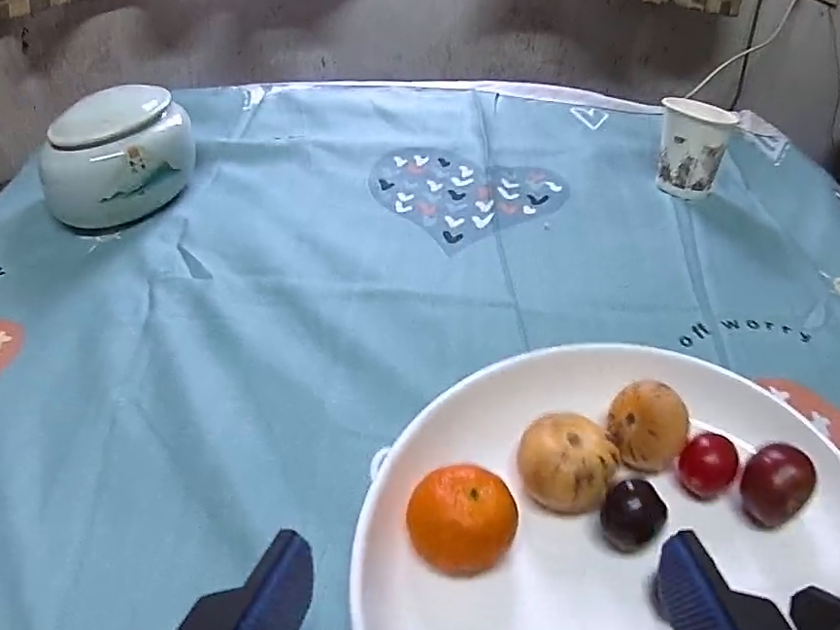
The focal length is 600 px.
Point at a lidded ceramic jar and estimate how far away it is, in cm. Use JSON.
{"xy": [118, 154], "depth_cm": 35.7}
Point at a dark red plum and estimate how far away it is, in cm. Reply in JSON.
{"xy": [778, 484], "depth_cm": 25.7}
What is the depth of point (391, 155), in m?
0.499
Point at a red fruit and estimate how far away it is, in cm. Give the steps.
Pixel: (708, 464)
Opposite edges: (691, 495), (725, 437)
Span in the image = √((725 - 691)² + (495 - 437)²) = 67 px
Actual span ≈ 3.3 cm
Distance = focal length × actual span / span in the image = 600 × 3.3 / 67 = 29.6 cm
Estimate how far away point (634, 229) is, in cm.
46.0
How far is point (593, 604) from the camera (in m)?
0.241
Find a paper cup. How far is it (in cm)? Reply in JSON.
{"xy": [693, 158], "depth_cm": 49.0}
